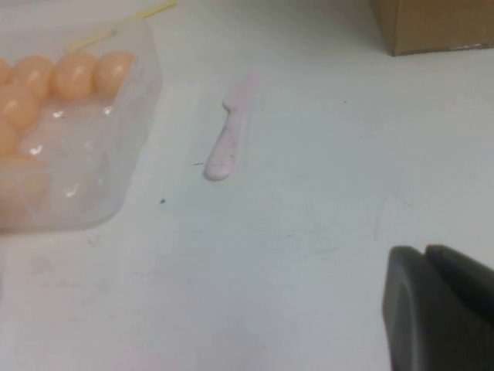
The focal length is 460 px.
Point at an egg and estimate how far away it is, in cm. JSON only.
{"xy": [113, 66], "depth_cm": 43.1}
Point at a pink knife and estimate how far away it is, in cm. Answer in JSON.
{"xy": [239, 100], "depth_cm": 44.0}
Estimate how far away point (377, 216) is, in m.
0.30
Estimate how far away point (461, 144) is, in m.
0.34
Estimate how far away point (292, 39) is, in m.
0.52
